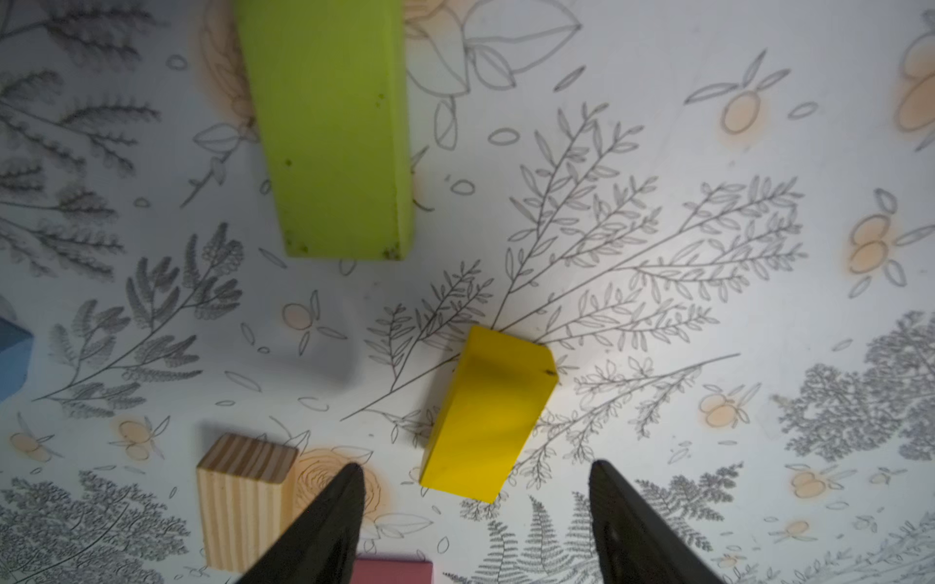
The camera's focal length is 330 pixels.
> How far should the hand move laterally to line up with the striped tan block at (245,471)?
Left by 8.0cm.
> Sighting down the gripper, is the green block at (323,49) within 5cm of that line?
No.
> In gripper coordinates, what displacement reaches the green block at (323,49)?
Left by 2.9cm, up by 9.8cm, forward by 1.4cm.
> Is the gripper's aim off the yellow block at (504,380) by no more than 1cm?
No.
